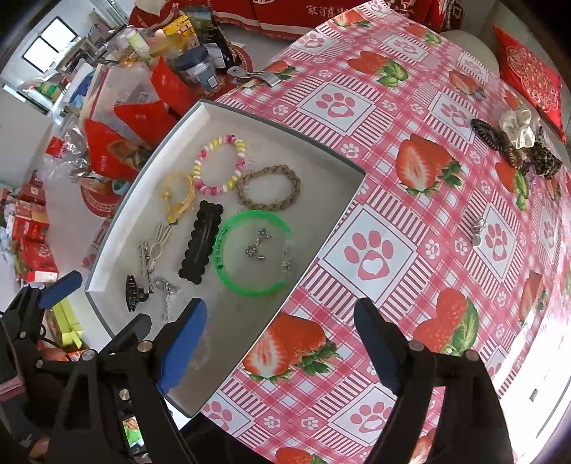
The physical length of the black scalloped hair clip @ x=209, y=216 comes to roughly 3.1 inches.
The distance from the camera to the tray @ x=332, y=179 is 7.9 inches.
